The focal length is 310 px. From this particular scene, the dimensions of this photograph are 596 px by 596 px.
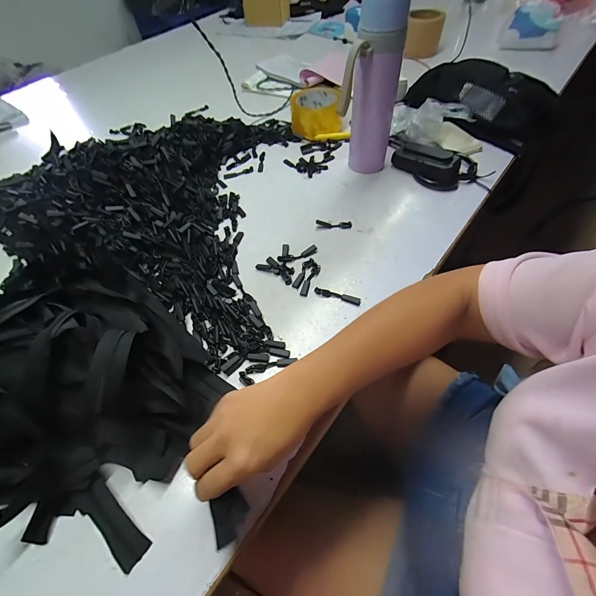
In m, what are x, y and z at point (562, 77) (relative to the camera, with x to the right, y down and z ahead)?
(0.760, -0.634, 0.881)

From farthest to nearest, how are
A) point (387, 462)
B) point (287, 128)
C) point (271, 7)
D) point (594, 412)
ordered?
point (271, 7)
point (287, 128)
point (387, 462)
point (594, 412)

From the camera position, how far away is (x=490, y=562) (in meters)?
0.20

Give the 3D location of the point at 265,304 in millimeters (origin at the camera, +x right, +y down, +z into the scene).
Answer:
(-42, 8, 397)

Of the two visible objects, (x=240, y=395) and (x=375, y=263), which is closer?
(x=240, y=395)

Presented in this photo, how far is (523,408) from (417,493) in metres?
0.22

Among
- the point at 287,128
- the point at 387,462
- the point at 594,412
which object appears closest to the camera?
the point at 594,412

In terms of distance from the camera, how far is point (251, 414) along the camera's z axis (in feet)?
0.79

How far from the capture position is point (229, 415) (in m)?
0.24

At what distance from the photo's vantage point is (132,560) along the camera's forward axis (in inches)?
10.14

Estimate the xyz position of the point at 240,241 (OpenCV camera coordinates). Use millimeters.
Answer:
(-87, -86, 466)

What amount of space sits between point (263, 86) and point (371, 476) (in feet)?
2.78

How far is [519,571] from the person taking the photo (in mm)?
189

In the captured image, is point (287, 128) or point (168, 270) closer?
point (168, 270)

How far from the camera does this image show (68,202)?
436mm

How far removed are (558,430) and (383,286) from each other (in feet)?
0.76

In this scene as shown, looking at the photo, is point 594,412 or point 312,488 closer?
point 594,412

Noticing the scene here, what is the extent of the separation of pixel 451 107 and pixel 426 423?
0.54 meters

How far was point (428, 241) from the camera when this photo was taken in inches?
17.52

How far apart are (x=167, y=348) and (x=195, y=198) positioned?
0.27 metres

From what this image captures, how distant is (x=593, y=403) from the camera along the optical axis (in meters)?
0.20

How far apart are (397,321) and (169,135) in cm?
51.6

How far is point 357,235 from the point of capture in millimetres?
461
